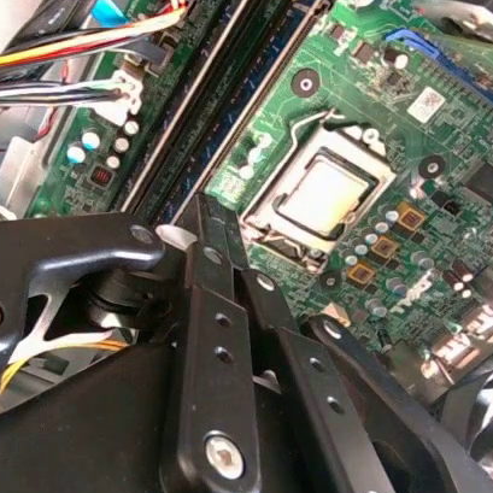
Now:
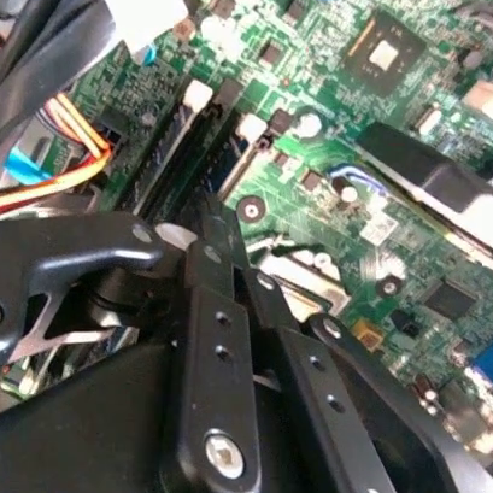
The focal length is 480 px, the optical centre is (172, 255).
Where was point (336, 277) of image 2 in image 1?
[383, 154]
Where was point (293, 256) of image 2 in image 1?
[343, 130]
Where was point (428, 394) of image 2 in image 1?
[465, 277]
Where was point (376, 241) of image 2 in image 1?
[423, 118]
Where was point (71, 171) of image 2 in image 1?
[150, 18]
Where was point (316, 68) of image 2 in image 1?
out of view
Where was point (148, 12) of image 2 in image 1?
out of view
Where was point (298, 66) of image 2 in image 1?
out of view
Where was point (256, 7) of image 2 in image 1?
out of view
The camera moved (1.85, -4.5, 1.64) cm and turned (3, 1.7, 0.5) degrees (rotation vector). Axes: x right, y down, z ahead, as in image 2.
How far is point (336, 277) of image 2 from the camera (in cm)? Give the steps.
In image 1: (383, 154)
Lens distortion: small
Corrected for the turn = (383, 154) rotated by (-3, -1.7, -0.5) degrees = (364, 179)
Shift in y = 179 - 277 = -98 px
Pixels from centre = 179 - 255 = -76 px
Depth = (focal length * move down - pixels from centre * move ahead) / shift = (480 * (-4.5) - (-76) * 1.64) / (-98) = (-2160 - (-124.64)) / (-98) = -2035.36 / (-98) = 20.8 cm
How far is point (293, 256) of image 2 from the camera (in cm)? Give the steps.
In image 1: (343, 130)
Lens distortion: small
Corrected for the turn = (343, 130) rotated by (-3, -1.7, -0.5) degrees = (324, 156)
Shift in y = 156 - 256 = -100 px
Pixels from centre = 156 - 255 = -99 px
Depth = (focal length * move down - pixels from centre * move ahead) / shift = (480 * (-4.5) - (-99) * 1.64) / (-100) = (-2160 - (-162.36)) / (-100) = -1997.64 / (-100) = 20.0 cm
